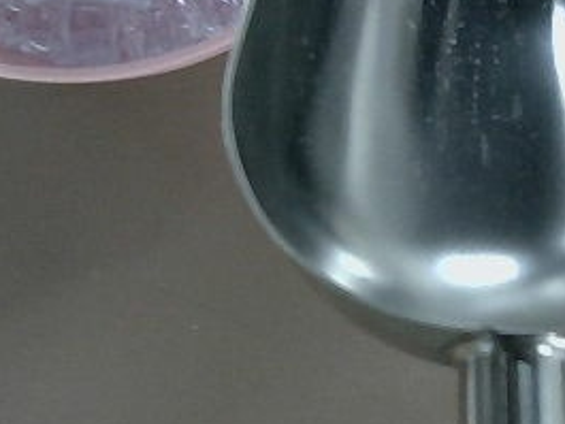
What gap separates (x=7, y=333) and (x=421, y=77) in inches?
10.47

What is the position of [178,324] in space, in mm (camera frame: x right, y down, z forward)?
(-38, 42, 375)

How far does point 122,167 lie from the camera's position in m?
0.379

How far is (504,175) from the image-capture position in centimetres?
14.2

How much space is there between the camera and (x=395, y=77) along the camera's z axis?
0.152m

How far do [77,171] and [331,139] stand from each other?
0.798 feet

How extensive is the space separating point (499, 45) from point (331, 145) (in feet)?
0.100

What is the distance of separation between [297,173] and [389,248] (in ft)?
0.063

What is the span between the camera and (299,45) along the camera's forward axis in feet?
0.516

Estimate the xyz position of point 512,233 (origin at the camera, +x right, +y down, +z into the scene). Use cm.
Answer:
(3.3, 0.3, 13.8)

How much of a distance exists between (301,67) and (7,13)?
0.196 meters

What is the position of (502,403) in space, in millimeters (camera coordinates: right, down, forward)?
(26, 23, 117)

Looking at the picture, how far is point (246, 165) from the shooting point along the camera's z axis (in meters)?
0.152

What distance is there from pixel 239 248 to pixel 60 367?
78 mm

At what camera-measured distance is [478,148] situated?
14.5 centimetres

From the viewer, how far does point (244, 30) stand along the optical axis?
16.0cm

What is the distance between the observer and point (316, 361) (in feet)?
1.218

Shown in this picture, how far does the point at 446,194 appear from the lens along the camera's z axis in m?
0.143
